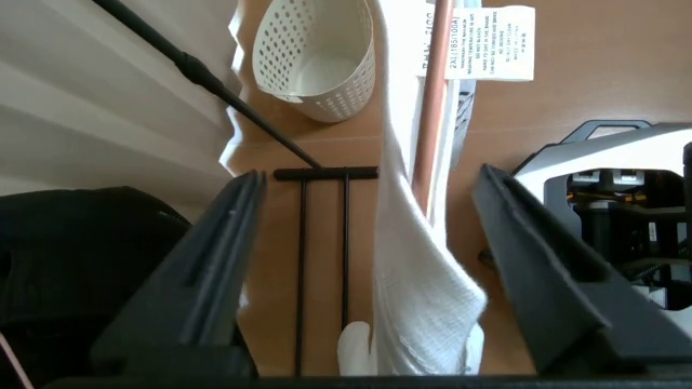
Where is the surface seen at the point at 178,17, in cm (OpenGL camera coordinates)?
(-49.5, 53.7, -104.4)

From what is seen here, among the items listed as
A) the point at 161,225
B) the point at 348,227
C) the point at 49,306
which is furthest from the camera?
the point at 348,227

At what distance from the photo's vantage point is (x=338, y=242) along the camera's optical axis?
1.255 metres

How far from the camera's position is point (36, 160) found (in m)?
0.666

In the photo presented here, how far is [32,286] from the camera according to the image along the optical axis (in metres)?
0.344

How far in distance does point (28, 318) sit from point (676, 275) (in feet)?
3.986

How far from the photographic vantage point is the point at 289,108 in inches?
55.27

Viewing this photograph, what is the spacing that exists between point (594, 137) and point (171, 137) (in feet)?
3.978

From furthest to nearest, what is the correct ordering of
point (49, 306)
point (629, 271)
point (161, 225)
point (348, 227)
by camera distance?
1. point (348, 227)
2. point (629, 271)
3. point (161, 225)
4. point (49, 306)

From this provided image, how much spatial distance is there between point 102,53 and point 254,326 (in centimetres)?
99.1

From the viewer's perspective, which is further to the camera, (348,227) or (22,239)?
(348,227)

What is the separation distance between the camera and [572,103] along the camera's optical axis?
1152 millimetres

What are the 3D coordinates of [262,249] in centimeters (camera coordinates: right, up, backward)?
(-30.7, -20.9, -133.3)

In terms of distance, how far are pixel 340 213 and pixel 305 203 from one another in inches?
5.48

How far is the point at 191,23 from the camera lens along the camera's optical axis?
1.109 meters

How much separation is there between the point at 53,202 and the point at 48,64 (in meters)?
0.398

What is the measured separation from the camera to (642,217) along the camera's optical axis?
2.771 ft

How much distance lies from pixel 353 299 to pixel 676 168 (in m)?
0.965

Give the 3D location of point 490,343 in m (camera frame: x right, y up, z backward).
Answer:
(0.453, -0.455, -1.053)

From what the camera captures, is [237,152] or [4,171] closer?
[4,171]

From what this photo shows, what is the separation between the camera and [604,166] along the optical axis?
0.880 m

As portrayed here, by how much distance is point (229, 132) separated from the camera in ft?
4.504
